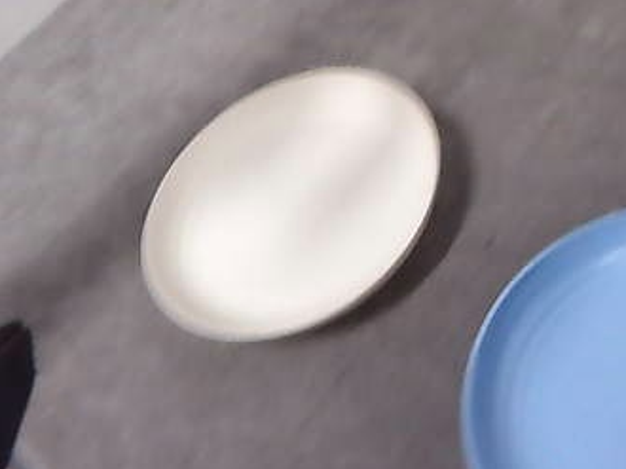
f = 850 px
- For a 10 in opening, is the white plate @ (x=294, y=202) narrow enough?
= yes
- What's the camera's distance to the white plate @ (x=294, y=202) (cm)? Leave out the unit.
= 54.9
